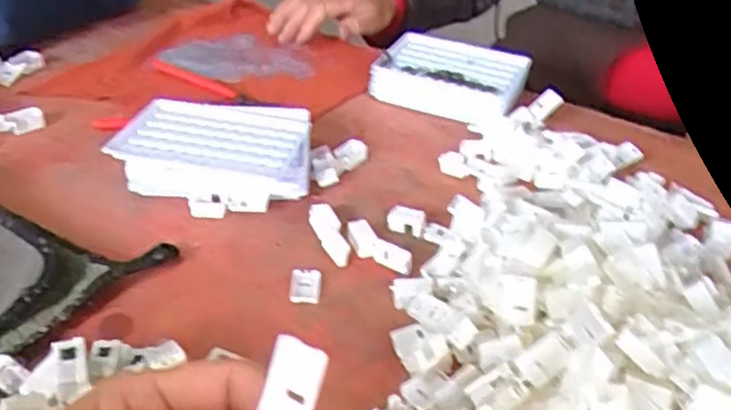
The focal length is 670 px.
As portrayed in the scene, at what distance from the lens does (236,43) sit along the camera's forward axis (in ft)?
2.407

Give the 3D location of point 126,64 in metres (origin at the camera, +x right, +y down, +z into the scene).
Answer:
(-0.229, -0.135, 0.644)

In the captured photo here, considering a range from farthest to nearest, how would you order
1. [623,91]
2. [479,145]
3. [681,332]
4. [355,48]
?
[623,91] > [355,48] > [479,145] > [681,332]

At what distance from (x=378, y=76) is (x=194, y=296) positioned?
30.6 centimetres

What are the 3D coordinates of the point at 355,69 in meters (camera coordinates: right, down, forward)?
(-0.012, -0.156, 0.776)

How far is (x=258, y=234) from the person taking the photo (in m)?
0.472

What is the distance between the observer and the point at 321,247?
18.28 inches

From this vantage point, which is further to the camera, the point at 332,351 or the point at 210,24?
the point at 210,24

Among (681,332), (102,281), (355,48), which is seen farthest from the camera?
(355,48)

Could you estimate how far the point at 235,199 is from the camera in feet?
1.573

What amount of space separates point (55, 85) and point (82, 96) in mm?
28

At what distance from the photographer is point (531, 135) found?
0.561 metres

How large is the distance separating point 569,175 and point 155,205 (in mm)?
321

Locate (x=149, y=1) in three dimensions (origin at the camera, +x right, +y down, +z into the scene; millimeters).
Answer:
(-264, -249, 821)

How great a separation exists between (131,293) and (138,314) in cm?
1.6

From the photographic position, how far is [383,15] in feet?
2.547

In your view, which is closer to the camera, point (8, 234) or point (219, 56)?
point (8, 234)

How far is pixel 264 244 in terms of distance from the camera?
1.528 ft

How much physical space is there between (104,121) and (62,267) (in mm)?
194

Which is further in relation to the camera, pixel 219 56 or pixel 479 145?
pixel 219 56

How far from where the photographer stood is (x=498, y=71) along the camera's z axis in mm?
648

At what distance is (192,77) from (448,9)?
397 millimetres

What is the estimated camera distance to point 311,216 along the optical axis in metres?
0.482
